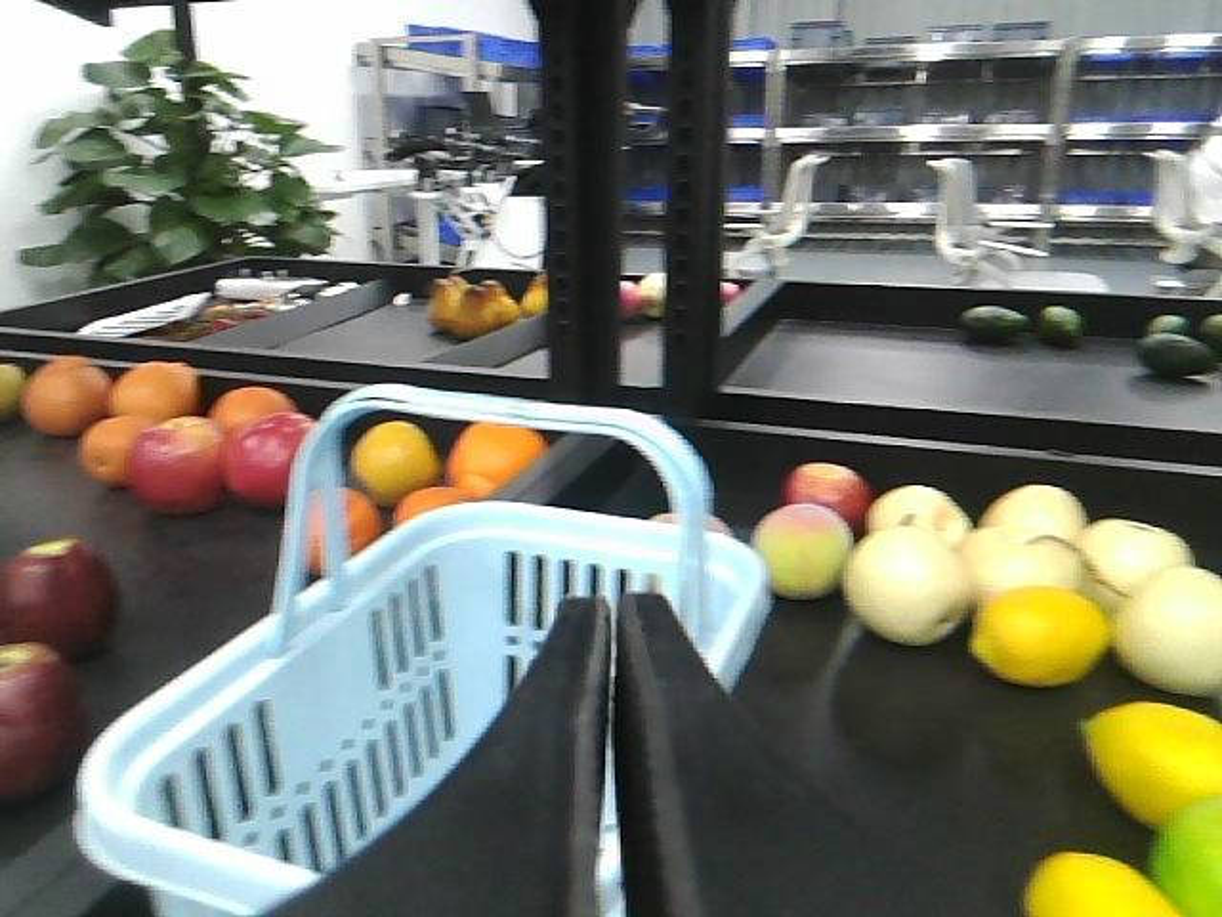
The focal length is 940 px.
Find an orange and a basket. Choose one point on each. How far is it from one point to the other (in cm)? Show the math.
Orange: at (104, 449), depth ≈ 95.4 cm
Basket: at (270, 763), depth ≈ 40.5 cm
Gap across the image ≈ 37.9 cm
Depth gap = 95.4 − 40.5 = 54.9 cm
Distance = √(gap across the image² + depth gap²) = √(37.9² + 54.9²) = 66.7 cm
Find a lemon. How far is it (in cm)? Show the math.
Position in the image: (1037, 635)
Opposite edges: (1039, 585), (1039, 684)
Size in the image = 684 − 585 = 99 px
Physical size ≈ 6.3 cm
Depth = focal length × physical size ÷ size in the image = 940 × 6.3 ÷ 99 = 59.8 cm
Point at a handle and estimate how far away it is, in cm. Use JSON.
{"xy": [673, 457], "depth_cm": 35.4}
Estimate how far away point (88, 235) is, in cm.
278.1
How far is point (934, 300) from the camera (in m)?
1.57
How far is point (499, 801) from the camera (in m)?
0.07
